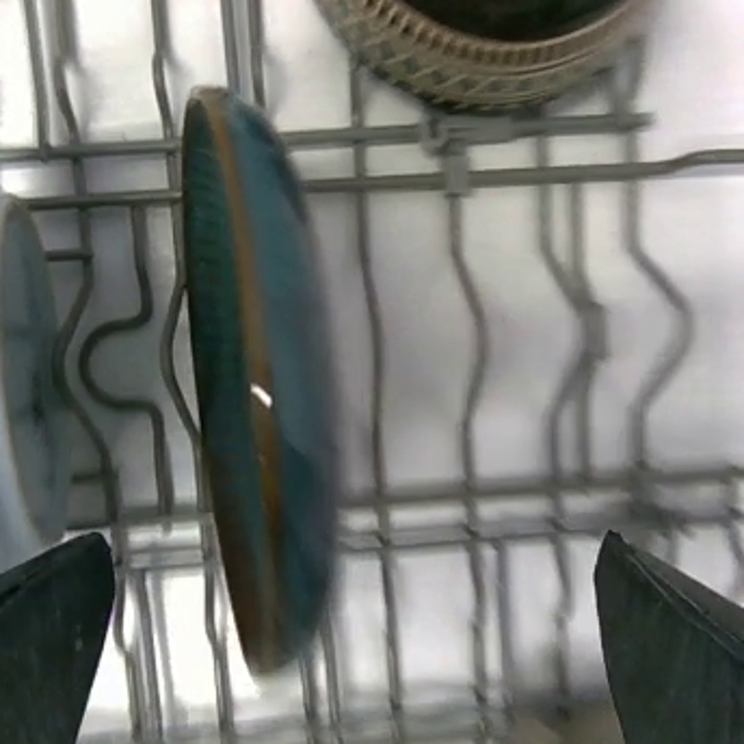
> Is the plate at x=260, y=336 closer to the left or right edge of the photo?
left
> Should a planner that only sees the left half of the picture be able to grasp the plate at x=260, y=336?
yes
